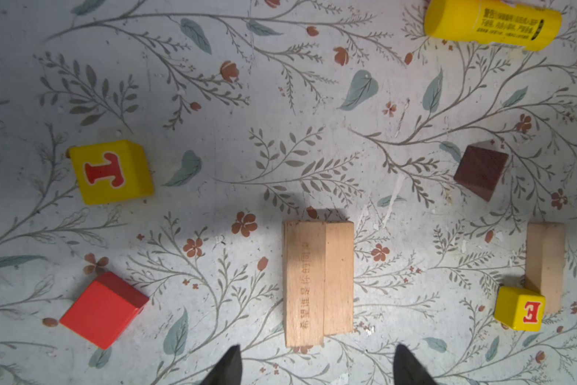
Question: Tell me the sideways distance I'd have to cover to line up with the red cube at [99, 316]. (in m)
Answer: left by 0.127 metres

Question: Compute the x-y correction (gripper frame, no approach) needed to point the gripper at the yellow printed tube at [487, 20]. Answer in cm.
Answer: right by 12.0 centimetres / up by 12.5 centimetres

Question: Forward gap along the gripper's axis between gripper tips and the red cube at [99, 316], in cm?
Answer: ~4.7 centimetres

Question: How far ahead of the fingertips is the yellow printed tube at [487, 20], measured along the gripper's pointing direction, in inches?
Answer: ~5.8 inches

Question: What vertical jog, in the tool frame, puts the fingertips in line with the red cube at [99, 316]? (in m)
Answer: down by 0.026 metres

